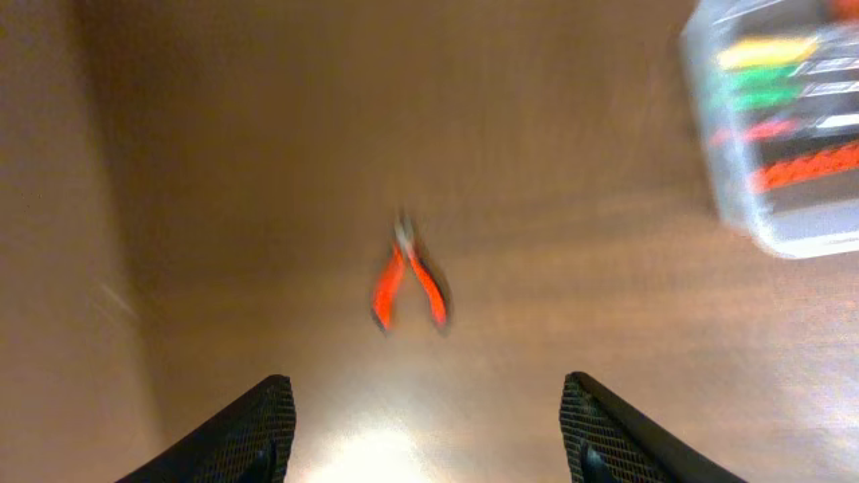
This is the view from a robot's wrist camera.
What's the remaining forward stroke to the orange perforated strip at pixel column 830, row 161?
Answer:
0.240 meters
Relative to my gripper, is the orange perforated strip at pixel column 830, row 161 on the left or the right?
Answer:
right
